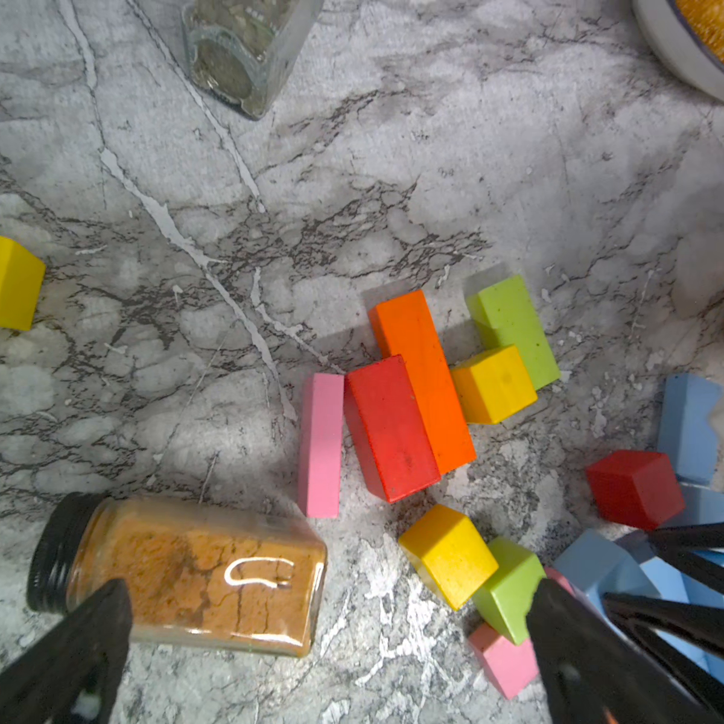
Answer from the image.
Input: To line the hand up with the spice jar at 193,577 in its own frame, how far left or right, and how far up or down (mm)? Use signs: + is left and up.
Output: 47, -44
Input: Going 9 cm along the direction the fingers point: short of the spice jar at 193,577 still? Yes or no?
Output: No.
